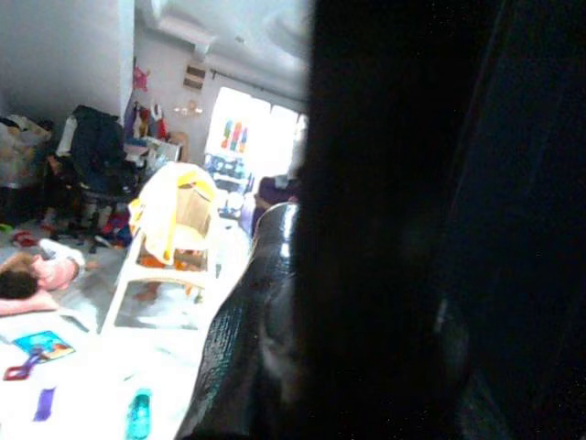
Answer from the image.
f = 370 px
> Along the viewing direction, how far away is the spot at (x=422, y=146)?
Roughly 0.050m.
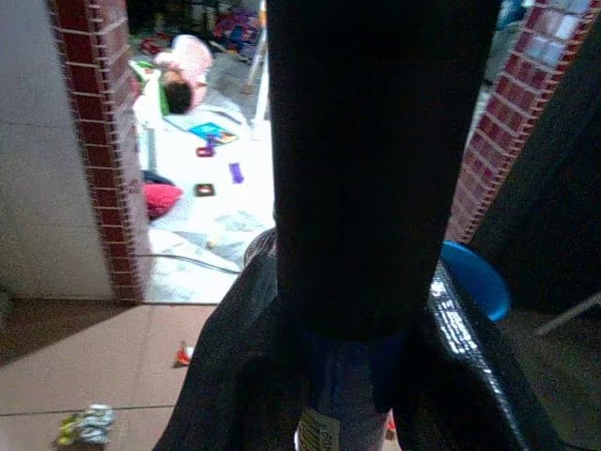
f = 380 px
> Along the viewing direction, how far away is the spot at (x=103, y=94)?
Roughly 0.656m.
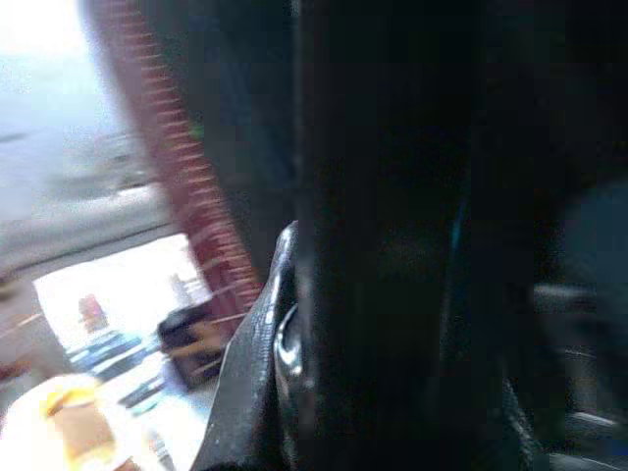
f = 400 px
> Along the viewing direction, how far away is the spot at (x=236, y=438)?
Roughly 0.054m.
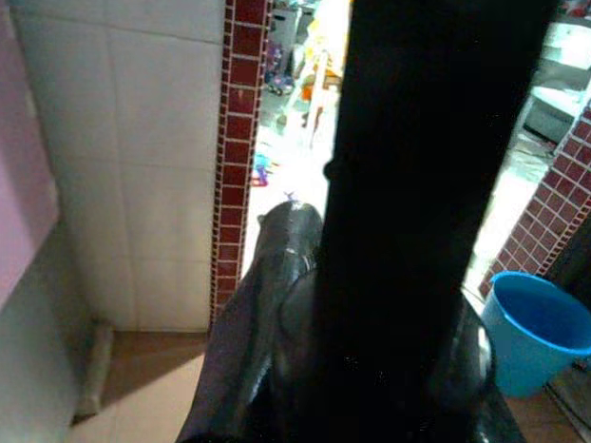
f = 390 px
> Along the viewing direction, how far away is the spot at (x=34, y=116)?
Roughly 0.556m.
